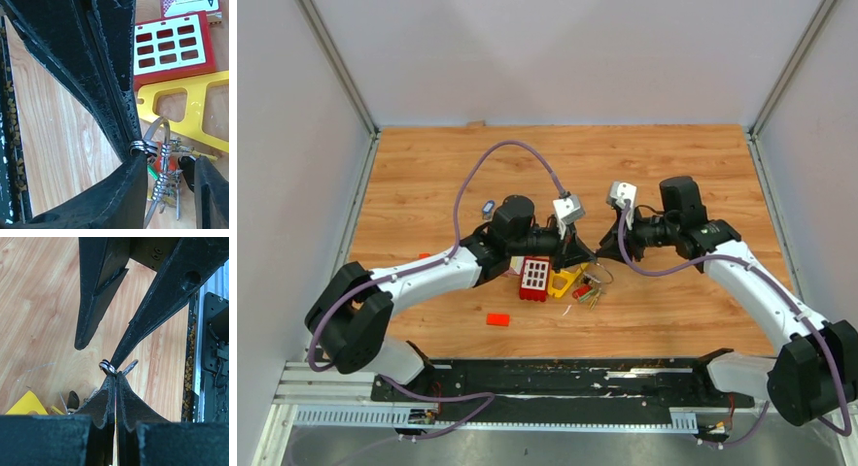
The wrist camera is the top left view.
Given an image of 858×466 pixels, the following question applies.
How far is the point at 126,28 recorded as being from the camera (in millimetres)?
115

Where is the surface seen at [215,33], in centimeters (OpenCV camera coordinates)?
(11.2, -9.1, 33.5)

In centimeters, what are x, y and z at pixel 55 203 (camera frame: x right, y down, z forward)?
(-5.9, 9.3, 34.5)

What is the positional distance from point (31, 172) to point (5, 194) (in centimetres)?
3.7

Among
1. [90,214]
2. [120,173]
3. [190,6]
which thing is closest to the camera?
[90,214]

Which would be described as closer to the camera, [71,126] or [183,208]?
[183,208]

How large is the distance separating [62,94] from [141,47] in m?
0.111

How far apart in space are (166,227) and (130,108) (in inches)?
8.11

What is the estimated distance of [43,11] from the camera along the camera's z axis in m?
0.103

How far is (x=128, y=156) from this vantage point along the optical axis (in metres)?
0.147

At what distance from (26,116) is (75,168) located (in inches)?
3.39

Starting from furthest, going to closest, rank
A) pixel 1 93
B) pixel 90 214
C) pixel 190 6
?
pixel 1 93, pixel 190 6, pixel 90 214

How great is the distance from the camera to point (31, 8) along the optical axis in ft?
0.334

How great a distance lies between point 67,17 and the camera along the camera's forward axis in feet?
0.350

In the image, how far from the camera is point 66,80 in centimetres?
15.9

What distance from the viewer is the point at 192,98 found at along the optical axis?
1.015ft

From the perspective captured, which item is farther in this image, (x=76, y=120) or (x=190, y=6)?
(x=76, y=120)

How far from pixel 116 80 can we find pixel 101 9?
28 millimetres

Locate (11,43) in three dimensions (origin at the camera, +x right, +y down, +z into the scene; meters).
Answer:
(-0.120, -0.086, 0.417)

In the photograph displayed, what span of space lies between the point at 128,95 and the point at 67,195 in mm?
238

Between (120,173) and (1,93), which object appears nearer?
(120,173)

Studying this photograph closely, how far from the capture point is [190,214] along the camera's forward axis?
29.5 cm

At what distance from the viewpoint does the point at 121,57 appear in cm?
12.1
